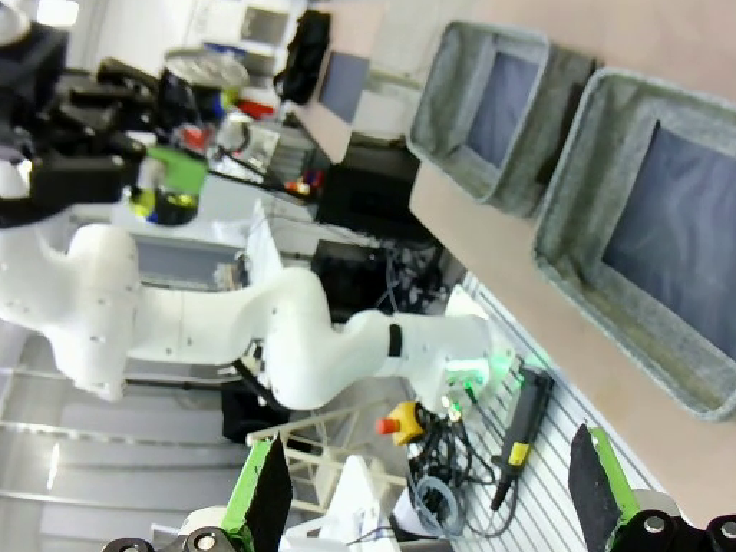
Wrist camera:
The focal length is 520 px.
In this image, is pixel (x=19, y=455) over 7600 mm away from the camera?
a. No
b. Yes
a
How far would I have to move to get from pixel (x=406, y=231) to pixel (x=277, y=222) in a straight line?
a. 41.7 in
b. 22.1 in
a
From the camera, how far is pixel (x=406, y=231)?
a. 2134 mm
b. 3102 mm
a
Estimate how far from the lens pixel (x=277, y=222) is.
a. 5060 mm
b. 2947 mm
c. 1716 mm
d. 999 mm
b
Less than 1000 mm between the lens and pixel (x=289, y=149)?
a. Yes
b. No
b
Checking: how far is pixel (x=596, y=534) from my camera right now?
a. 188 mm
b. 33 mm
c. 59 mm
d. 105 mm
d
